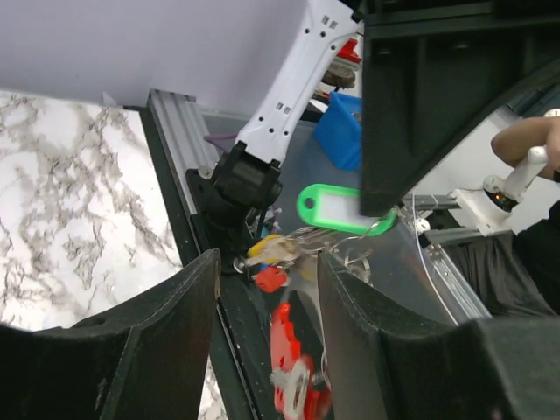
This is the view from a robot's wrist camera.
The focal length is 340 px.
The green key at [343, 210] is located 4.8cm from the end effector's fingertips.
